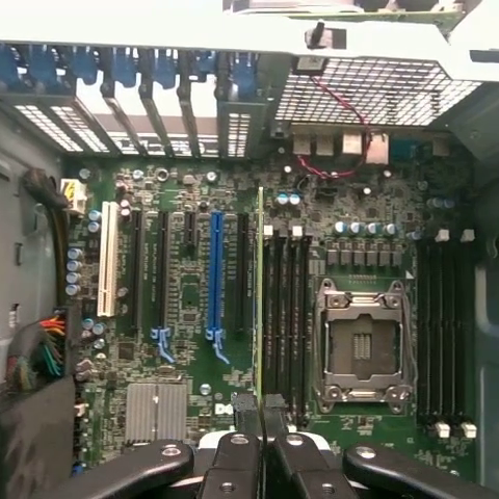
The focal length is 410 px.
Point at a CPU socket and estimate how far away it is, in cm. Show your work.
Pixel: (362, 343)
Edge pixels: (362, 401), (364, 292)
Apparent size = √((364 − 362)² + (401 − 292)²) = 109 px
Real size ≈ 8.4 cm
Depth = focal length × real size / apparent size = 410 × 8.4 / 109 = 31.6 cm
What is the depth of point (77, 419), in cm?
30.4
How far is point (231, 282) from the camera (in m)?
0.321
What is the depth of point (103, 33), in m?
0.175
